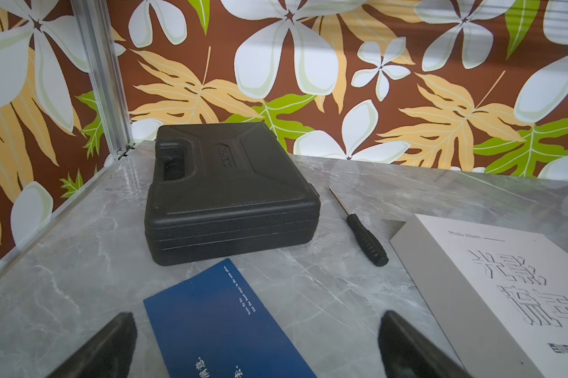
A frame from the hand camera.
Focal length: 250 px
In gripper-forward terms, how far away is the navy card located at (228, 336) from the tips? 76 millimetres.
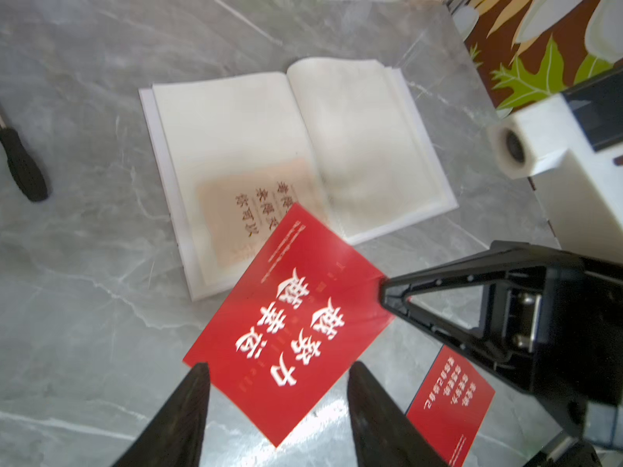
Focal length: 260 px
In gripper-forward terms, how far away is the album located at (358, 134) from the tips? 348 millimetres.
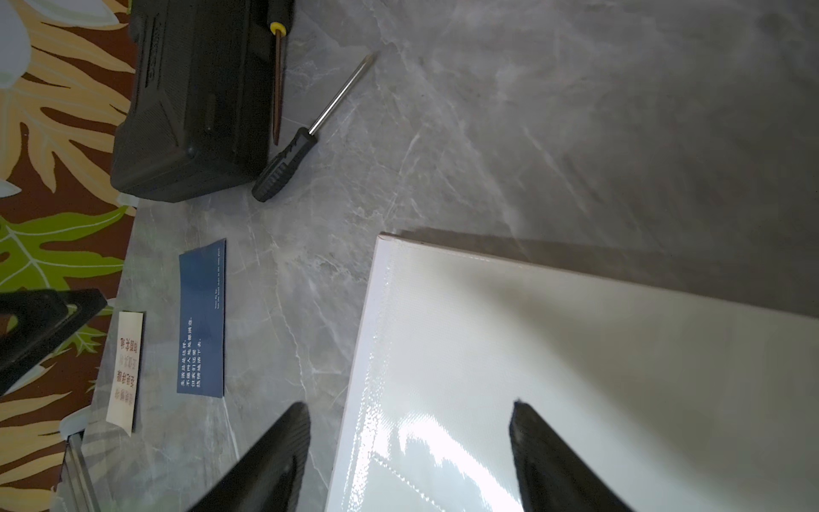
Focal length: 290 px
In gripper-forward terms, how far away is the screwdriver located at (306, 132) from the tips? 181 millimetres.
